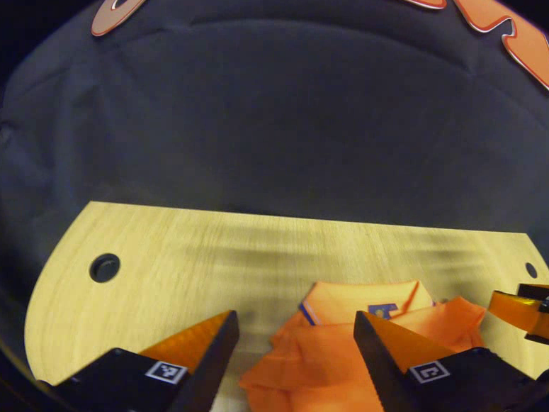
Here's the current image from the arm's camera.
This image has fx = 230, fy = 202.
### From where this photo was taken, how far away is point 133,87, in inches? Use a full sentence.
Looking through the camera, point 133,87 is about 8.9 in away.

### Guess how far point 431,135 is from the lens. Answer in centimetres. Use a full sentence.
Seen from the camera, point 431,135 lies at a depth of 22.5 cm.

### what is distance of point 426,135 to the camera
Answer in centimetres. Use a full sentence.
The z-distance from the camera to point 426,135 is 22.7 cm.

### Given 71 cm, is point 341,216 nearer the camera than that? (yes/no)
Yes.

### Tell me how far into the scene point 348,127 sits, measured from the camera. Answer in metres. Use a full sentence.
Relative to the camera, point 348,127 sits at a depth of 0.242 m.

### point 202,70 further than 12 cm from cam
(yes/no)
Yes.

